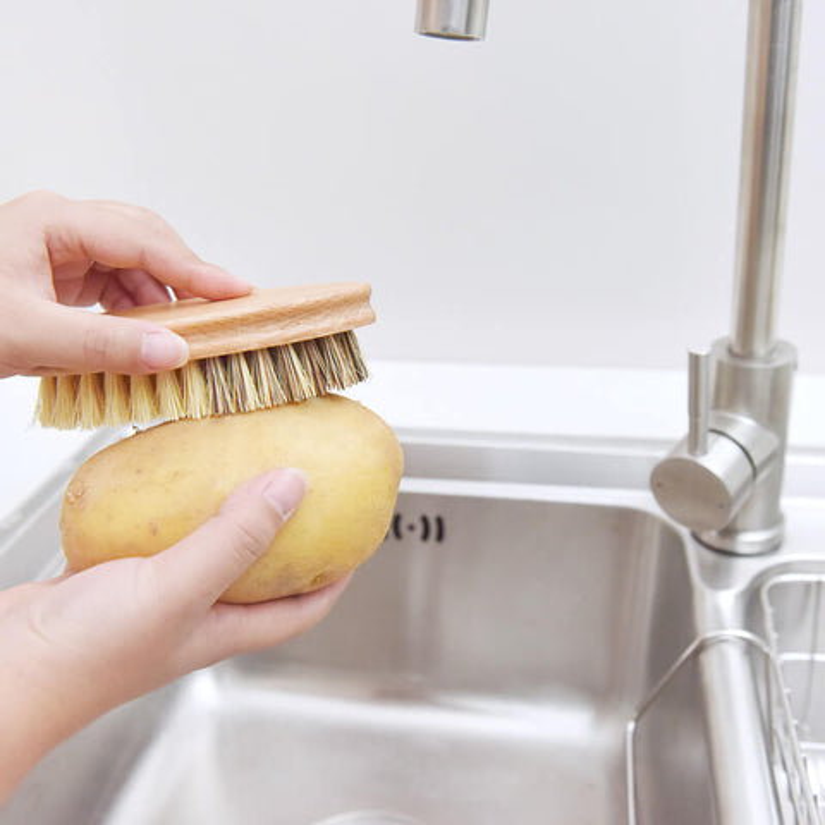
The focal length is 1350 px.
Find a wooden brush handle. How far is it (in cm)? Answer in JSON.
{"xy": [263, 318], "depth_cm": 47.0}
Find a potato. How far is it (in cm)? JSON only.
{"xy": [226, 458], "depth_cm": 48.7}
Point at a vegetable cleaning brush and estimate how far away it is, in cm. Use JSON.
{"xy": [226, 360], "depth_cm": 49.2}
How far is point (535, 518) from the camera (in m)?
0.69
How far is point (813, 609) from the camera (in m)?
0.62
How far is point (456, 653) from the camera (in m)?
0.72
